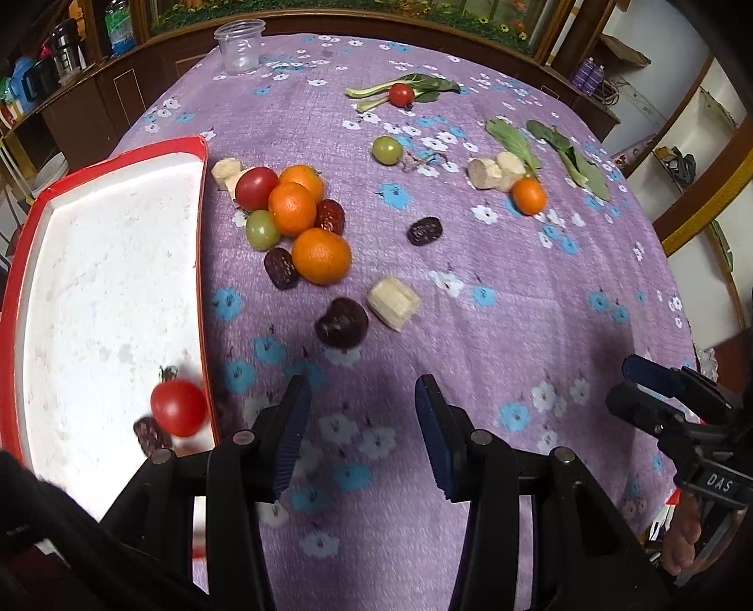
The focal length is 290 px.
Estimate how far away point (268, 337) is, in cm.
16.6
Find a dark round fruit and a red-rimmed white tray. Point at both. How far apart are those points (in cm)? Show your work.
Dark round fruit: pixel (343, 325), depth ≈ 15.5 cm
Red-rimmed white tray: pixel (118, 228), depth ≈ 16.9 cm
Difference in the image plane ≈ 20.5 cm
Depth difference = 16.9 - 15.5 = 1.4 cm
Distance = sqrt(difference in the image plane^2 + depth difference^2) = sqrt(20.5^2 + 1.4^2) = 20.5 cm
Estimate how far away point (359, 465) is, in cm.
14.6
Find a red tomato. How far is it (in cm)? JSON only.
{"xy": [254, 187], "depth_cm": 16.8}
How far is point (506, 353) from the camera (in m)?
0.18
